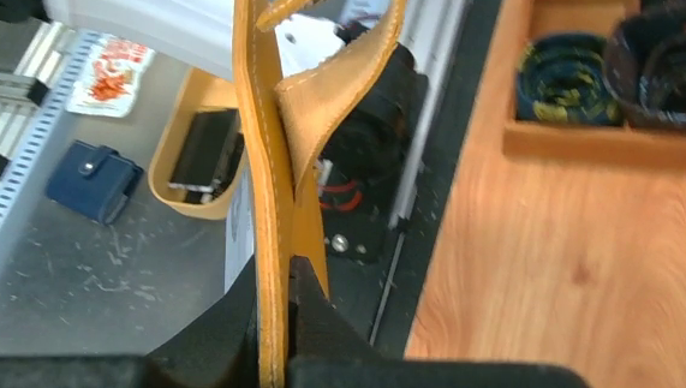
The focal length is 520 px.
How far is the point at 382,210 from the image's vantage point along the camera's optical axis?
473mm

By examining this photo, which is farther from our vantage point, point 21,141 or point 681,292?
point 21,141

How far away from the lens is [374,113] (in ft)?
1.206

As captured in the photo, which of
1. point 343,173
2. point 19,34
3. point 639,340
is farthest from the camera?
point 19,34

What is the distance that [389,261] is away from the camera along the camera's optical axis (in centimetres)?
46.4

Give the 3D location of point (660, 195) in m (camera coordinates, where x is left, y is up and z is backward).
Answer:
(-0.251, -0.001, -0.429)

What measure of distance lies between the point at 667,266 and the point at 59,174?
23.35 inches

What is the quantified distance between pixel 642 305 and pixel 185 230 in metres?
0.403

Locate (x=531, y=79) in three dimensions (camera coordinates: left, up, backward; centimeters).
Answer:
(-15.5, 9.5, -44.1)

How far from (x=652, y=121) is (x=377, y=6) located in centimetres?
30.9

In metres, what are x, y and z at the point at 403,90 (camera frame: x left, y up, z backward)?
(-0.043, 0.076, -0.386)

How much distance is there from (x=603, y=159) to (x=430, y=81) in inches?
6.92

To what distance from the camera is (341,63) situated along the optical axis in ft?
0.299

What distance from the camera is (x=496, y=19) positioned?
0.556m

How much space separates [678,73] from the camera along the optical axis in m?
0.420

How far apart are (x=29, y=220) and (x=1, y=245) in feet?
0.144

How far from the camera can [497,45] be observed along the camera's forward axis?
20.59 inches

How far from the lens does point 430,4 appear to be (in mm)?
568

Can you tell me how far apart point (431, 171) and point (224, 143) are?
0.212 m

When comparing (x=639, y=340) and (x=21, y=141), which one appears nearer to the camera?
(x=639, y=340)

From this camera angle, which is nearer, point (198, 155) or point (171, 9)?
point (171, 9)

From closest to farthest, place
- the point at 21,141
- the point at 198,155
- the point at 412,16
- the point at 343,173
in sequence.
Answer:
the point at 343,173
the point at 198,155
the point at 412,16
the point at 21,141

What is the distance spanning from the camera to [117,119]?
23.80 inches
